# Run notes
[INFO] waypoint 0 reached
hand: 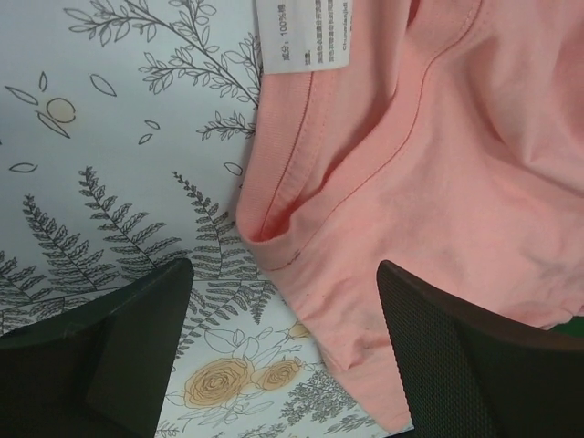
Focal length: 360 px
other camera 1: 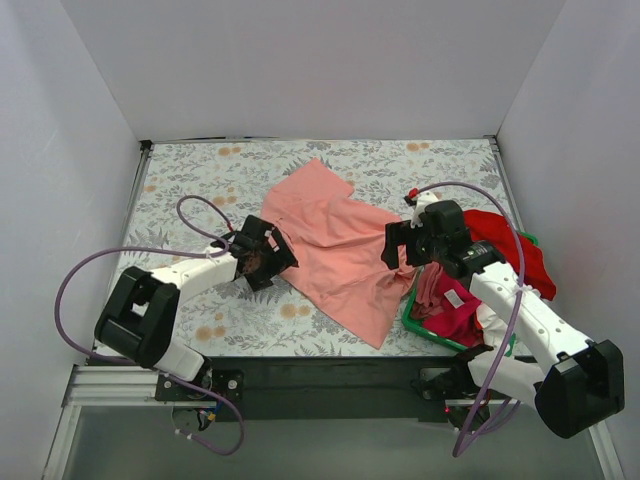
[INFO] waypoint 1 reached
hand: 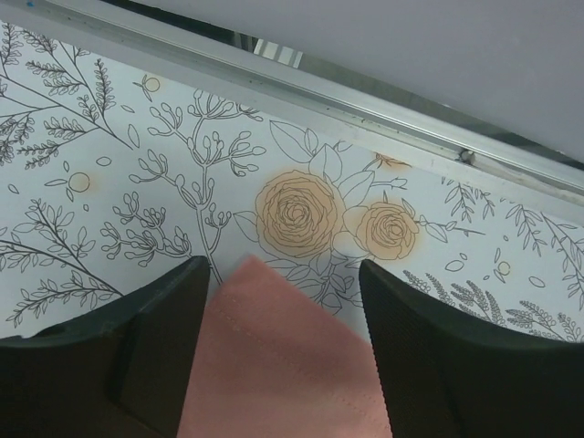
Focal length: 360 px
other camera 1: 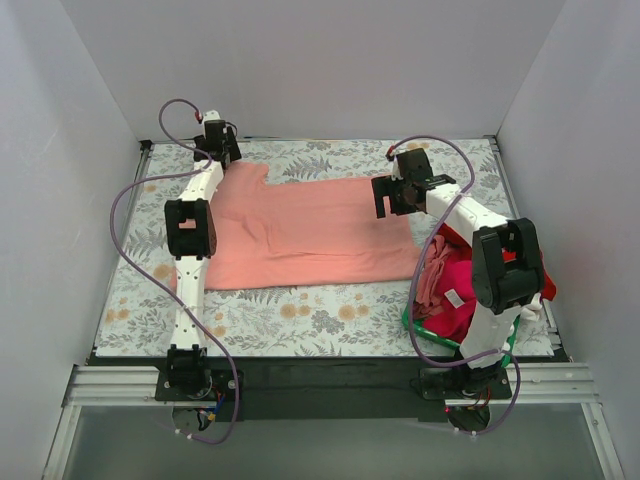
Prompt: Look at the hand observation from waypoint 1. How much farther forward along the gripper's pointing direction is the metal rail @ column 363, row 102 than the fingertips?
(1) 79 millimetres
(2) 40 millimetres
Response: 1

